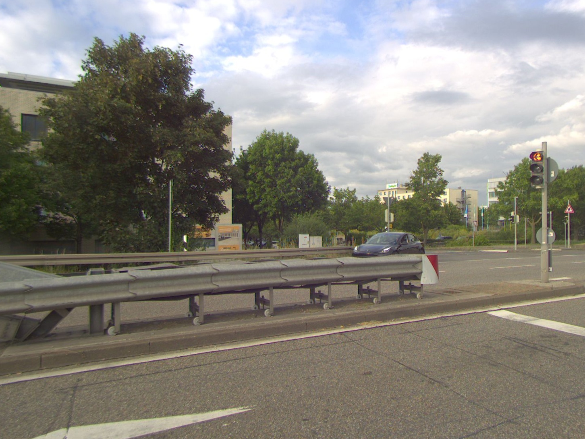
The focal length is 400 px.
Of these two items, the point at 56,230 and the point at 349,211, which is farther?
the point at 349,211

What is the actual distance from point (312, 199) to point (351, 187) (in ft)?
107

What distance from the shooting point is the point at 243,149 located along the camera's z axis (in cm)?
5220

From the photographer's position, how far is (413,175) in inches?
2189

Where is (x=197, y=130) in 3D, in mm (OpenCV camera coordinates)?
(-3669, -3306, 15548)

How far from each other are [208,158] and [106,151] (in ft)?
13.8

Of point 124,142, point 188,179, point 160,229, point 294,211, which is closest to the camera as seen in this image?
point 124,142

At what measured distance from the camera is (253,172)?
43.6m

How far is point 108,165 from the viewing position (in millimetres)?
15908

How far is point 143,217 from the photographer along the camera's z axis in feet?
53.7

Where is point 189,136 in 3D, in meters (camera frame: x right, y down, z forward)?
(-3.96, -3.07, 15.48)

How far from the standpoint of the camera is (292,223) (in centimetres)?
3531

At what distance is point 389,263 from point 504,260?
42.5 ft

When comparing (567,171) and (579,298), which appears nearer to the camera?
(579,298)

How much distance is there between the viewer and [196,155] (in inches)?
780

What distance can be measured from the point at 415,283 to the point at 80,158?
13.9 metres

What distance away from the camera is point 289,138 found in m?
42.3

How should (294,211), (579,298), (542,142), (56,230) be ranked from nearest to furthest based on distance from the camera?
(579,298) < (542,142) < (56,230) < (294,211)

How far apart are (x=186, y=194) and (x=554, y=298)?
14.0 m

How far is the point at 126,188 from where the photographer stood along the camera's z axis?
54.8 ft

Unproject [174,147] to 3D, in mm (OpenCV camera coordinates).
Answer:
(-4502, -2661, 15439)

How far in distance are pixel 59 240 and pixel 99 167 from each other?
67.0 feet

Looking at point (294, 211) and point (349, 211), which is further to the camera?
point (349, 211)
